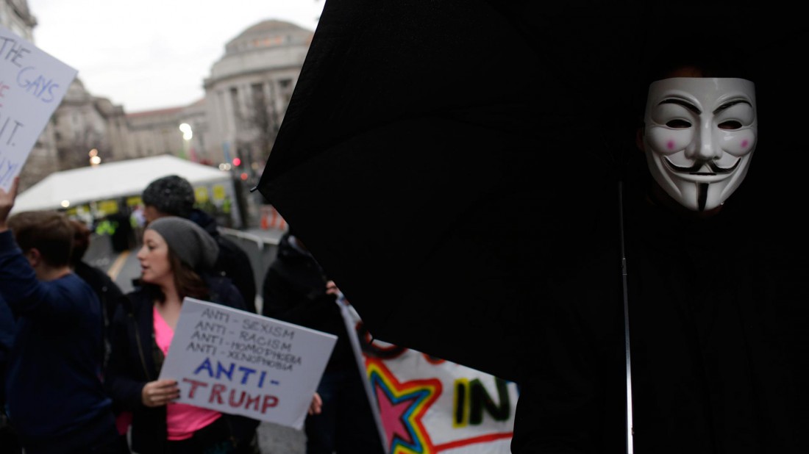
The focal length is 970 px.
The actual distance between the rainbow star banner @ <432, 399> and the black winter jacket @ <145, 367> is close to 3.4 ft.
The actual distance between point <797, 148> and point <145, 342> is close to 7.5 ft.
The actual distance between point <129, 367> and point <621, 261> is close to 5.9 ft.
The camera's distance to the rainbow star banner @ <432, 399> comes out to 11.8 ft.
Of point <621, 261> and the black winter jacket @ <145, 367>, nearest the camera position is point <621, 261>.
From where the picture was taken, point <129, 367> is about 11.5 ft away.
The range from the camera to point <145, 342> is 11.5 ft.
